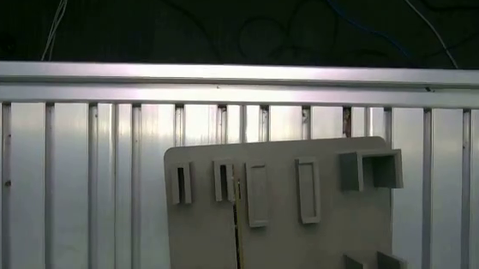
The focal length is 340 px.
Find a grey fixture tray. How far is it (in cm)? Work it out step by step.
Position in the image: (314, 232)
Endpoints: (170, 250), (390, 239)
Span in the image = sqrt((390 - 170)^2 + (250 - 239)^2) = 220 px
True span ≈ 20.6 cm
Distance = focal length * true span / span in the image = 340 * 20.6 / 220 = 31.8 cm
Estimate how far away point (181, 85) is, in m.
0.32
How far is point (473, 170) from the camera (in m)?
0.33
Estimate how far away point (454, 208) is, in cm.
32.6
